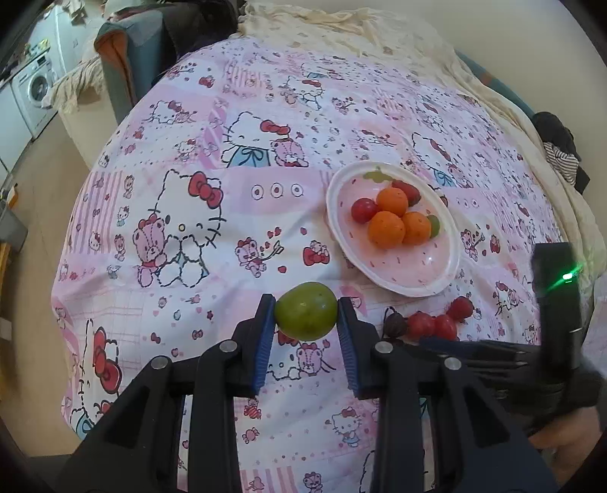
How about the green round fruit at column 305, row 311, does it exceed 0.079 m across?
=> nope
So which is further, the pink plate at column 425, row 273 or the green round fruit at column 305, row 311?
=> pink plate
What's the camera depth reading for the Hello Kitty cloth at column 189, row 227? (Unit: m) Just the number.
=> 0.215
